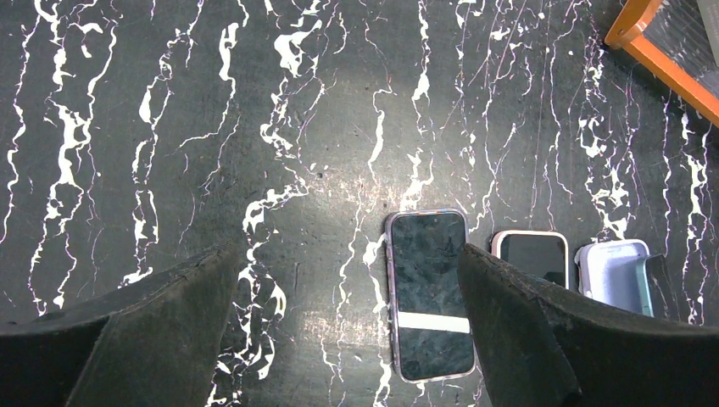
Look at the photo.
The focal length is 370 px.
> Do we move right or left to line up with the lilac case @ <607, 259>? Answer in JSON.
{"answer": "right"}
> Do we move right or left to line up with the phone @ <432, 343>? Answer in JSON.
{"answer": "right"}
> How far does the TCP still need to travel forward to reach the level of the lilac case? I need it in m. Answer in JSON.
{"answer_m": 0.111}
